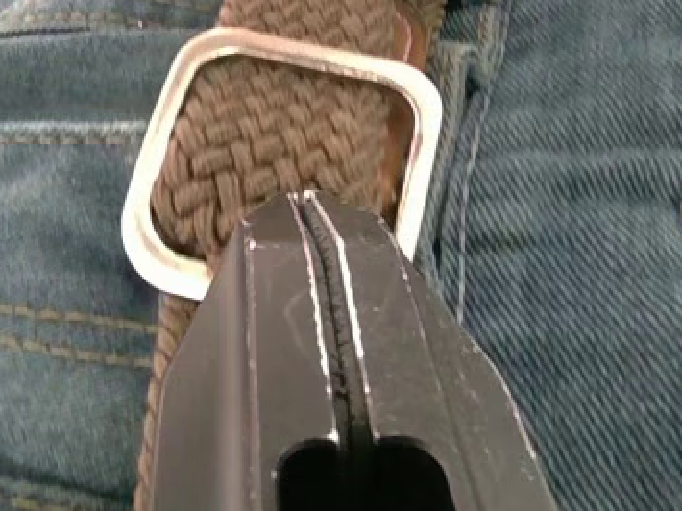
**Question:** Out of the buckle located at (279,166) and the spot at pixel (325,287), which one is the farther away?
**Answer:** the buckle located at (279,166)

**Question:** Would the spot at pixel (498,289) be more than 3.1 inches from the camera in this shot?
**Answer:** yep

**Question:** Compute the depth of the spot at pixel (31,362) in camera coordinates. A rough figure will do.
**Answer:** 4 inches

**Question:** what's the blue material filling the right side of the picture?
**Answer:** denim, like a pair of jeans

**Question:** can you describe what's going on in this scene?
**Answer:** a dark gripper is reaching in from the bottom of the view. it's pointing at a brown woven belt with a shiny metal buckle, and there's blue denim with visible stitching behind it.

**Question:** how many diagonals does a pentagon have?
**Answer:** five

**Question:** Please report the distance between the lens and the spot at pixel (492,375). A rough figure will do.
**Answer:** 3 inches

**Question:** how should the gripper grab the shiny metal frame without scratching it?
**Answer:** grip one edge gently, don't scrape it

